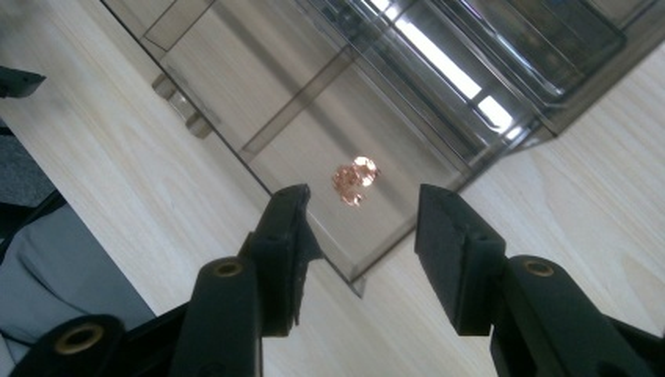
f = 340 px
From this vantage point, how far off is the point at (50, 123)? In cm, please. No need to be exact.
Around 24 cm
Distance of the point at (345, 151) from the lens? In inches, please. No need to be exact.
Around 9 in
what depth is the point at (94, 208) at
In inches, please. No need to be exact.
Around 9 in
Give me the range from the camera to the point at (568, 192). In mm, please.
Around 213 mm
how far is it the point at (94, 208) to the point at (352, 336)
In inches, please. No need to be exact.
Around 8 in
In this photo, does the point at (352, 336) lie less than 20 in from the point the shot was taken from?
Yes
